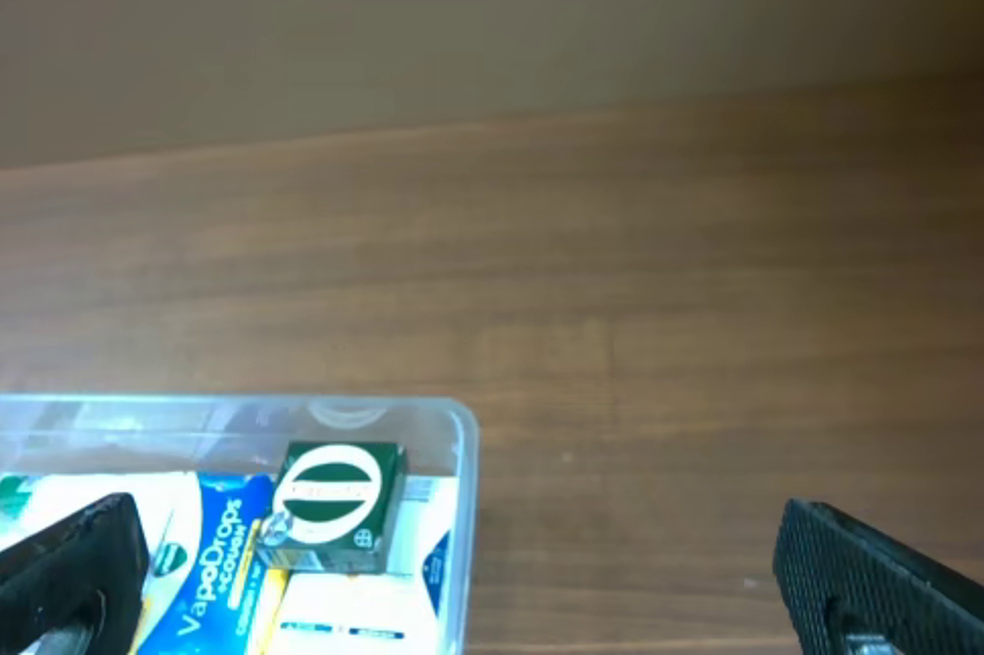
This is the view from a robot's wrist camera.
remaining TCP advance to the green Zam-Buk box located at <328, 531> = 6.6 inches
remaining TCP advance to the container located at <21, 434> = 9.2 inches
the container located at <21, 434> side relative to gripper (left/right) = left
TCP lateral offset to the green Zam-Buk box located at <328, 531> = left: 2.9 inches
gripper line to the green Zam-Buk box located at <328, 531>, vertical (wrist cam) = down: 6.6 inches
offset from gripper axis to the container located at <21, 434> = left: 10.4 inches, down: 6.4 inches
